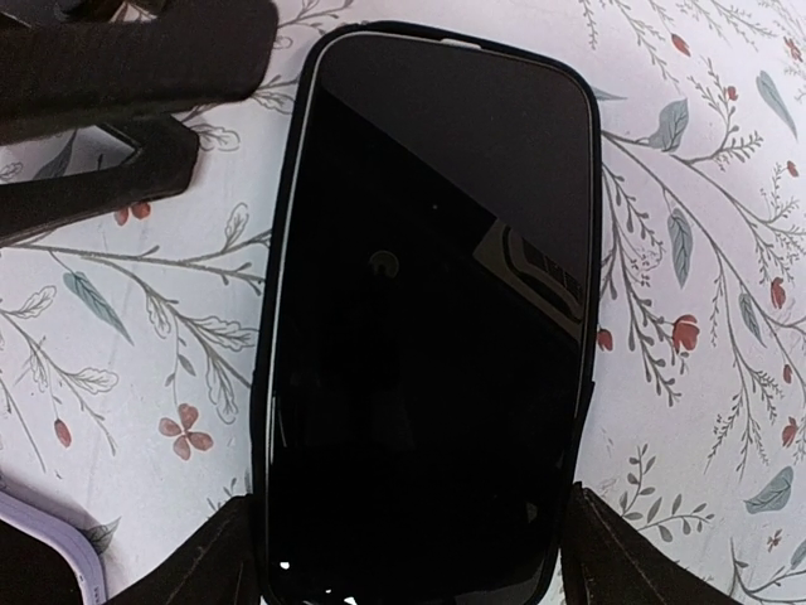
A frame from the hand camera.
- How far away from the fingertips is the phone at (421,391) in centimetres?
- 3.2 cm.
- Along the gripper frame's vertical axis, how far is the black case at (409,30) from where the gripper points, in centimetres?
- Up 11.0 cm.
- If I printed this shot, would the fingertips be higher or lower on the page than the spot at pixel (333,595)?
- Higher.
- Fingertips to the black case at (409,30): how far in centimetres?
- 12.5 cm.
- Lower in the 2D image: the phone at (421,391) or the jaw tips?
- The jaw tips.
